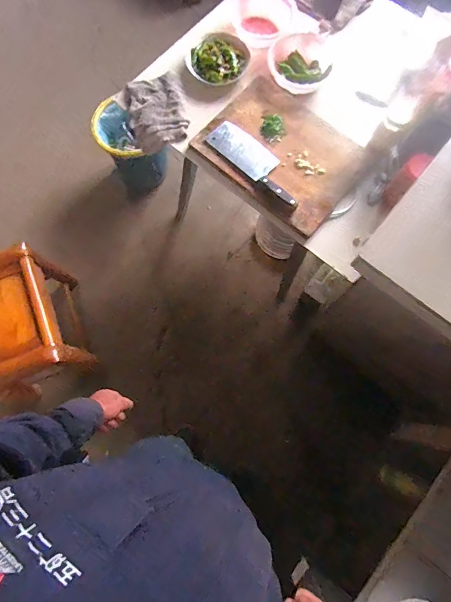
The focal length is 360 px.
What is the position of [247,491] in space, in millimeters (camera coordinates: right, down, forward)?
(85, 724, 1369)

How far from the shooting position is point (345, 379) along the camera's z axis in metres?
1.298

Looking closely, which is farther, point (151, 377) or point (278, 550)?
point (151, 377)

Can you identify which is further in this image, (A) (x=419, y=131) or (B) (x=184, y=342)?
(B) (x=184, y=342)

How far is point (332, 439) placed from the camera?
1.279 meters

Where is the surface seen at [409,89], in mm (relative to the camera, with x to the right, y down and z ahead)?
(549, -631, 1070)

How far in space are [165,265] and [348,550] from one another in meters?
1.246

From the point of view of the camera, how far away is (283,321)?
4.831ft

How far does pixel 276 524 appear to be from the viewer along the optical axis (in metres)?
1.295

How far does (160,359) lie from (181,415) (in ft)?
0.830

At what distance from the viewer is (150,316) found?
5.227ft

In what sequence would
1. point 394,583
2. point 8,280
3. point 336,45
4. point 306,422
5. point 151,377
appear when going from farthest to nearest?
point 151,377
point 306,422
point 8,280
point 336,45
point 394,583

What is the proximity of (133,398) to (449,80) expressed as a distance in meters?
1.404

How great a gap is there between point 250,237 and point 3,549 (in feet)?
4.758

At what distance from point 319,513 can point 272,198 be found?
3.486ft

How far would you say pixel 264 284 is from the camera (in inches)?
60.18

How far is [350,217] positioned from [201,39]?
680mm

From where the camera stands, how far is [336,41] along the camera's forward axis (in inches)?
41.65

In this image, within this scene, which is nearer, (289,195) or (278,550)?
(289,195)

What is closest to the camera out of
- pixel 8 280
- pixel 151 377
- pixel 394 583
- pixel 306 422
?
pixel 394 583

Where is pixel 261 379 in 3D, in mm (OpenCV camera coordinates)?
(147, 318, 1460)

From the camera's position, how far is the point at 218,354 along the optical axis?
1499 mm

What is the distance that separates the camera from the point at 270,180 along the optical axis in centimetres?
89.4
